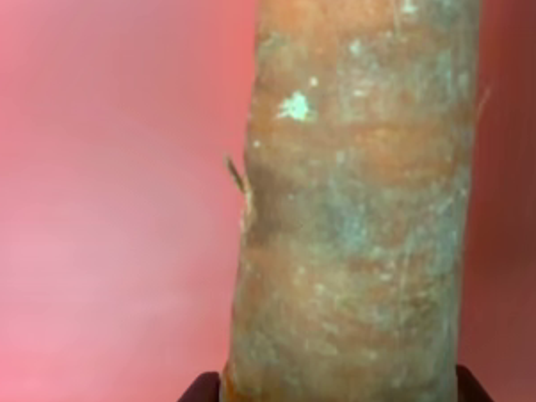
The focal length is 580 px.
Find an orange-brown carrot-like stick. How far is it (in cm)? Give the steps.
Pixel: (339, 376)
Edges: (248, 189), (465, 202)
Span in the image = √((465 - 248)² + (202 - 189)²) = 217 px
Physical span ≈ 2.9 cm
Depth = focal length · physical span / span in the image = 580 · 2.9 / 217 = 7.8 cm
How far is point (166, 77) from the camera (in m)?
0.106
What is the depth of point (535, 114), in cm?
10.4
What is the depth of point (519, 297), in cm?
12.2
